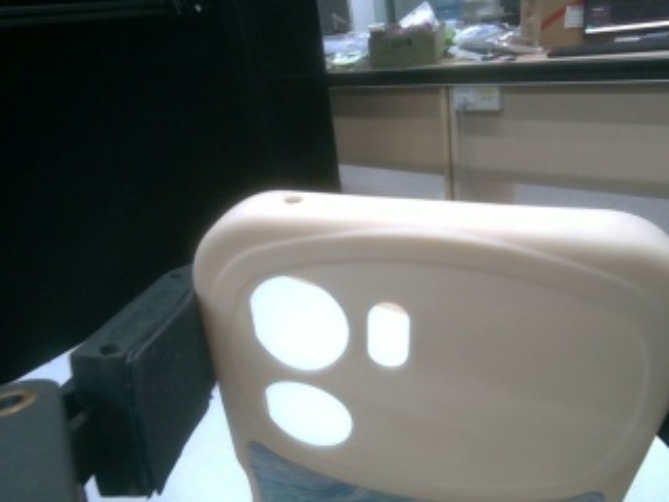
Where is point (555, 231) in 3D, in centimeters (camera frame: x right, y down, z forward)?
(3.3, -0.3, 6.5)

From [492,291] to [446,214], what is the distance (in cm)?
1.4

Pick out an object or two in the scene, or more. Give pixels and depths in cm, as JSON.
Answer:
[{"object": "case", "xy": [450, 354], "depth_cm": 7.4}]

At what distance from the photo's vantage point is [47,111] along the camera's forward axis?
1026 mm

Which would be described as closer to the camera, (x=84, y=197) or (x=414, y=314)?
(x=414, y=314)

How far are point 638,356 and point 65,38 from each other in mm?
1274

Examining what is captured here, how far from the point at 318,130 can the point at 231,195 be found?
35.8cm

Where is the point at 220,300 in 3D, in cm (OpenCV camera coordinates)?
(-2.0, 0.9, 8.2)

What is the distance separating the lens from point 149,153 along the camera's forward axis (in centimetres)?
125.3

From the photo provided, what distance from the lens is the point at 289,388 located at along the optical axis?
0.085 meters

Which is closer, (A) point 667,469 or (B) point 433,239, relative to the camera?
(B) point 433,239

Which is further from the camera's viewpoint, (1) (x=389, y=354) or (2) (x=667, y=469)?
(2) (x=667, y=469)

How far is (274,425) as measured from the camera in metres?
0.089

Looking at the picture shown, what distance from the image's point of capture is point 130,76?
118.9 centimetres

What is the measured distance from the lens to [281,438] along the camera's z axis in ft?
0.294

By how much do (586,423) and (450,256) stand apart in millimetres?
37

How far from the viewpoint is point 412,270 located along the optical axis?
0.233 feet

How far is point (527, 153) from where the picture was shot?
155.7cm
